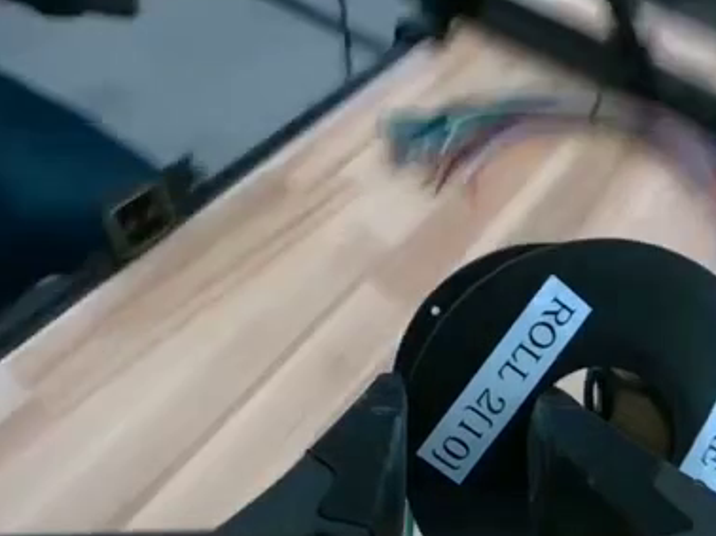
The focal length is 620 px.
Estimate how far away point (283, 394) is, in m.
0.394
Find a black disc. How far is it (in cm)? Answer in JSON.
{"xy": [667, 328], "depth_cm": 10.4}
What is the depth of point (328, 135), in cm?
54.2
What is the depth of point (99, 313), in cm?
41.2
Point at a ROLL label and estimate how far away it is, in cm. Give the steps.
Position in the image: (554, 315)
Edge pixels: (438, 469), (572, 292)
Apparent span = √((572 - 438)² + (469 - 292)²) = 222 px
Physical span ≈ 3.7 cm
Distance from the camera = focal length · physical span / apparent span = 620 · 3.7 / 222 = 10.3 cm
